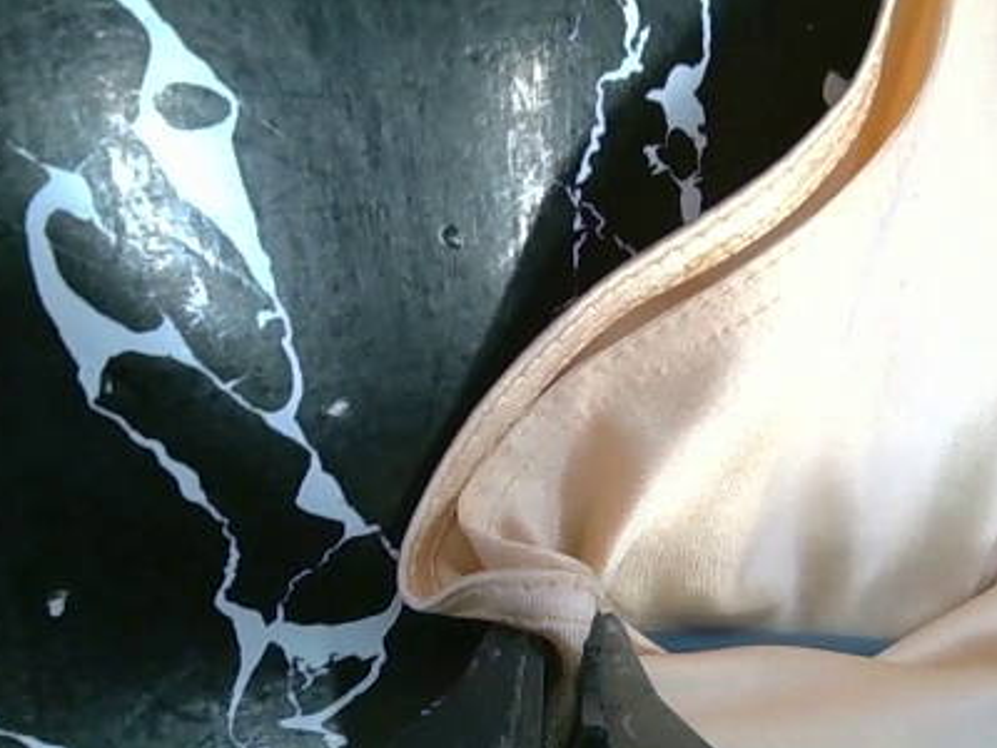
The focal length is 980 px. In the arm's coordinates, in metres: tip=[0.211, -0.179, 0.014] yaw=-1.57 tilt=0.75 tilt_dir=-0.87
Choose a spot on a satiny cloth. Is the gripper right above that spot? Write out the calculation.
Satiny cloth: pixel (898, 402)
Where the gripper would land: (571, 631)
Gap right in the picture: about 0.079 m
Gap up in the picture: about 0.022 m
Picture right, in the arm's axes = (cos(yaw), sin(yaw)) = (cos(-1.57), sin(-1.57)) = (0.001, -1.000)
Picture up, in the arm's axes = (-sin(yaw), cos(yaw)) = (1.000, 0.001)
Move = gap right * picture right + gap up * picture up = 0.079 * (0.001, -1.000) + 0.022 * (1.000, 0.001) = (0.022, -0.079) m
Goal = tip + move = (0.211, -0.179) + (0.022, -0.079) = (0.233, -0.258) m
Length of the move = sqrt(0.022^2 + (-0.079)^2) = 0.082 m
Lined up (within 0.02 m)? 0.082 >= 0.02, so no
